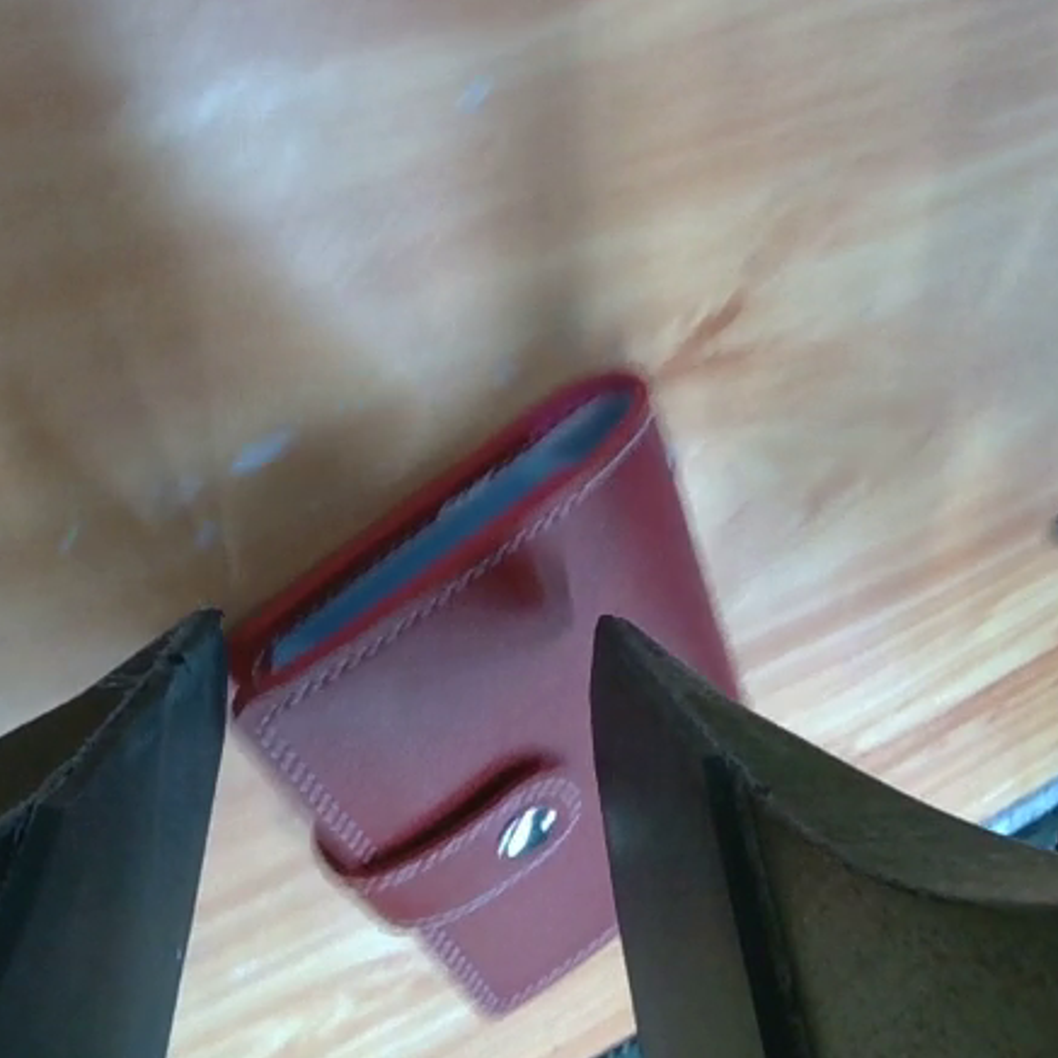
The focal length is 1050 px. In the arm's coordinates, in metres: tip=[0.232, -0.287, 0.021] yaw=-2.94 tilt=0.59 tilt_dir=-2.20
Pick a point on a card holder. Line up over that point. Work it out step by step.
Card holder: at (415, 657)
Going straight down, the gripper lands at: (406, 633)
Error right in the image ≈ 0.001 m
Error up in the image ≈ -0.003 m
Image right, in the arm's axes = (cos(yaw), sin(yaw)) = (cos(-2.94), sin(-2.94)) = (-0.980, -0.200)
Image up, in the arm's axes = (-sin(yaw), cos(yaw)) = (0.200, -0.980)
Move = error right * image right + error up * image up = 0.001 * (-0.980, -0.200) + (-0.003) * (0.200, -0.980) = (-0.002, 0.003) m
Goal = tip + move = (0.232, -0.287) + (-0.002, 0.003) = (0.230, -0.284) m
Length of the move = sqrt((-0.002)^2 + 0.003^2) = 0.004 m
Lined up already (within 0.02 m)? 0.004 < 0.02, so yes
